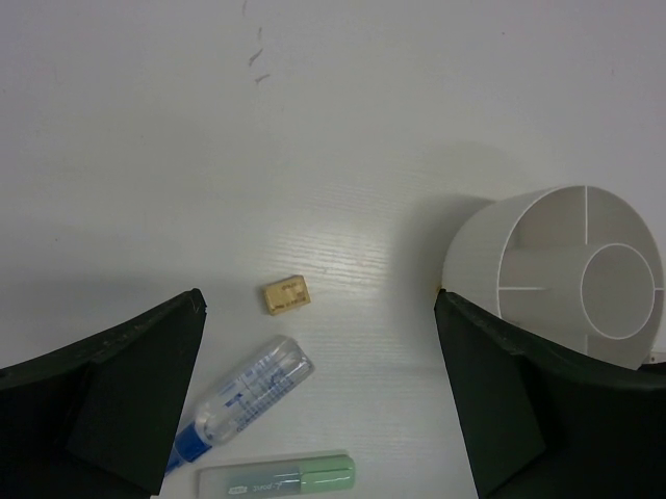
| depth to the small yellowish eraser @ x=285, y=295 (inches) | 12.2 |
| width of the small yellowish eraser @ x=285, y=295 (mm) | 31 |
